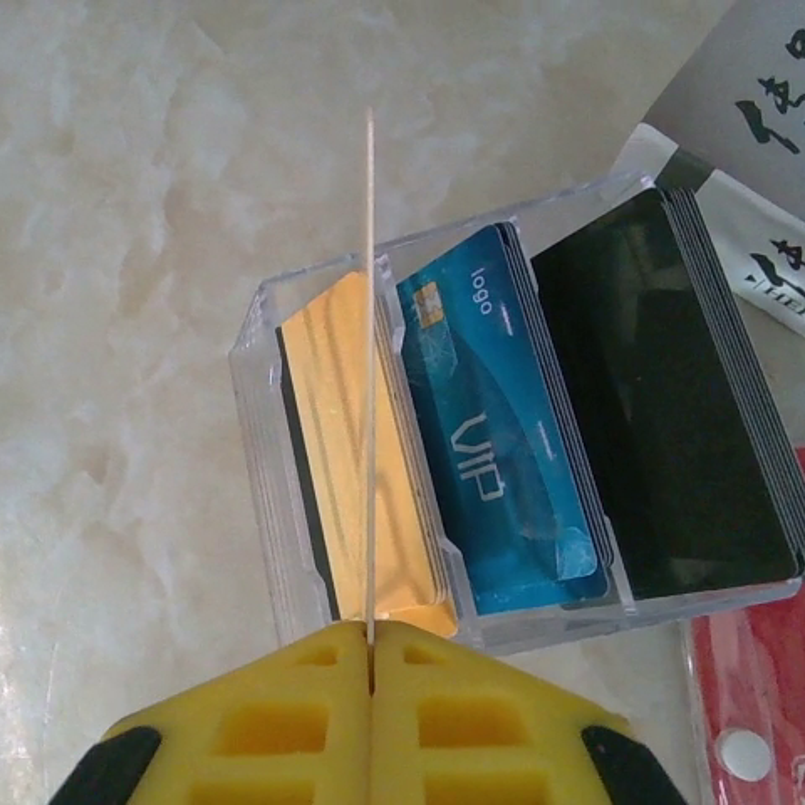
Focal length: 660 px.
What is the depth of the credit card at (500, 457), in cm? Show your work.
Actual size ~ 8.9 cm
Edge pixels: (446, 254), (540, 606)
Size in pixels = sqrt((540 - 446)**2 + (606 - 254)**2) = 364 px
Distance = focal length * actual size / size in pixels = 660 * 8.9 / 364 = 16.1 cm
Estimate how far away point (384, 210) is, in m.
0.229
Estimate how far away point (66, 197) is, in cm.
23.4
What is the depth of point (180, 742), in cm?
6.2
